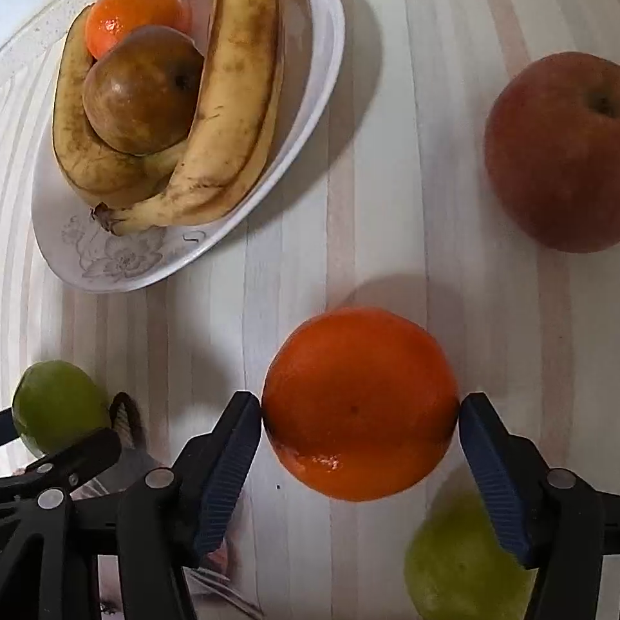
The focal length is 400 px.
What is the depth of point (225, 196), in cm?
14.1
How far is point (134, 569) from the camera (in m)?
0.045
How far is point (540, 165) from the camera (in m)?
0.101
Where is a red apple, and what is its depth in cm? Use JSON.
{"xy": [578, 149], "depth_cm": 9.0}
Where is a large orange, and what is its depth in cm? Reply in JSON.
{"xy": [357, 402], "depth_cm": 10.4}
